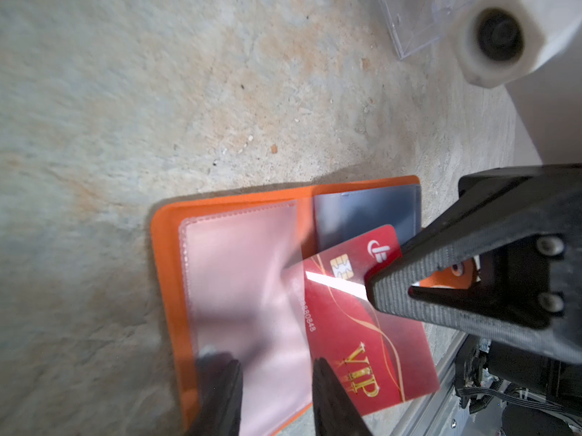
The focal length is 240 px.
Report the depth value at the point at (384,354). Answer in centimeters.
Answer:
11.5 centimeters.
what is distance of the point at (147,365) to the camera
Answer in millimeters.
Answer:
73 millimeters.
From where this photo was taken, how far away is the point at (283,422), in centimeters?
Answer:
10.6 centimeters.
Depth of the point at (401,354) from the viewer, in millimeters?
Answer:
116 millimeters.
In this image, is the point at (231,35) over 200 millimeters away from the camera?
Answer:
No.
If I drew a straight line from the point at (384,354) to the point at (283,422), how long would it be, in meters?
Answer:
0.055 meters.
